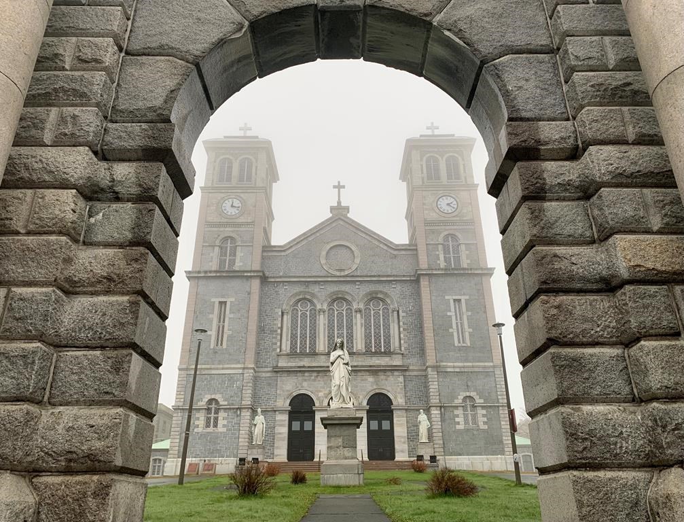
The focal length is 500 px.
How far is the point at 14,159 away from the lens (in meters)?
3.61

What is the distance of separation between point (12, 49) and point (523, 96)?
12.5ft

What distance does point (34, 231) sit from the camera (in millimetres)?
3396

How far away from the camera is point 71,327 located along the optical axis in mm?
3309

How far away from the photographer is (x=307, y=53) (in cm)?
501

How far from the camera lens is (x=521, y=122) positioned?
4016 millimetres

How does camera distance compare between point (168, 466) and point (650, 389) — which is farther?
point (168, 466)

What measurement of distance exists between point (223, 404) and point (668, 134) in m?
26.8

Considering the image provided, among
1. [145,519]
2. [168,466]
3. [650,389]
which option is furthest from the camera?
[168,466]

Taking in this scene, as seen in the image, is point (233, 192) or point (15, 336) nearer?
point (15, 336)

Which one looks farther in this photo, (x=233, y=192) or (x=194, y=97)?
(x=233, y=192)

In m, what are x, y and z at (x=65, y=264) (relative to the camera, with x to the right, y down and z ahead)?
(-1.87, 0.02, 3.37)

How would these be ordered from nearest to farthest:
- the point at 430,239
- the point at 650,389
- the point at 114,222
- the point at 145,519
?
1. the point at 650,389
2. the point at 114,222
3. the point at 145,519
4. the point at 430,239

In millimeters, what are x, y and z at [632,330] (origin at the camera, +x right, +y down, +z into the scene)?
(1882, 451, 3213)

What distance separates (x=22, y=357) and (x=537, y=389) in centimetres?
340

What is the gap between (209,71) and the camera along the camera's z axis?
14.6ft

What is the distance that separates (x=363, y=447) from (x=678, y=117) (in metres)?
25.5

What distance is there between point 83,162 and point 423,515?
6.37 metres

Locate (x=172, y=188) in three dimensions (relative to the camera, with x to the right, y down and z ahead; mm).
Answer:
(-1414, -602, 4133)

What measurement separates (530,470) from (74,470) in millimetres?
48165

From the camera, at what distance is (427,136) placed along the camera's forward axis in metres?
37.5

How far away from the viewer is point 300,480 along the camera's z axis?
46.1 ft

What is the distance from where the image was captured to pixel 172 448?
26.9 meters
